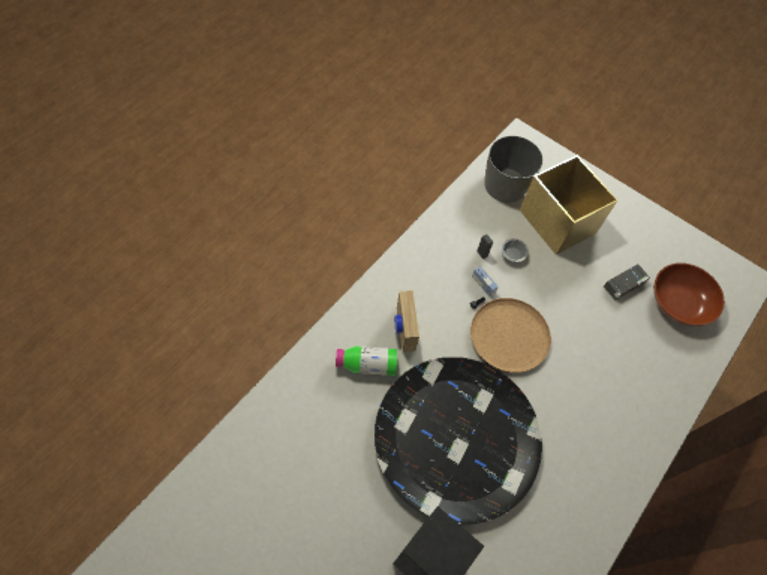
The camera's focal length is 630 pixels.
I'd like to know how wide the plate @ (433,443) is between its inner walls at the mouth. 26.7 cm
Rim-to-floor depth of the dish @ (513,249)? 1.6 cm
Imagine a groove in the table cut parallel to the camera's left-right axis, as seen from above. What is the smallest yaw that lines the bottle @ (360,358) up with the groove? 3 degrees
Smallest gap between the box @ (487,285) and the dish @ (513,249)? 5.5 cm
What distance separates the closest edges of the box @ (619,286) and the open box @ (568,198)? 9.7 cm
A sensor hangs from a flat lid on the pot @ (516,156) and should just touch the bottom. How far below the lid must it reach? 8.6 cm
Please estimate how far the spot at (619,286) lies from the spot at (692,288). 14.9 cm
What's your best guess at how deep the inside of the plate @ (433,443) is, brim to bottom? 1.6 cm
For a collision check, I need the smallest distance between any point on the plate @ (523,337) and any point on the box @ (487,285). 1.2 cm
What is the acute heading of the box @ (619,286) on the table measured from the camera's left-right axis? 31 degrees
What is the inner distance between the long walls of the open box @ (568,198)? 9.7 cm
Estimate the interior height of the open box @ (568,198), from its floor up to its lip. 10.7 cm
